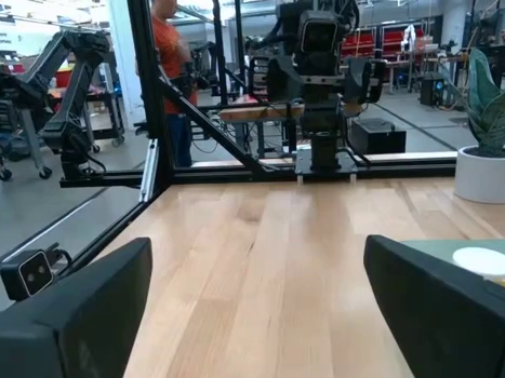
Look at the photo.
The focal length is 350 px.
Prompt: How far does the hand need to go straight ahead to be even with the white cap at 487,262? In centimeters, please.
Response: About 16.0 cm, forward only.

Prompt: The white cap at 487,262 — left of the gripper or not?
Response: No.

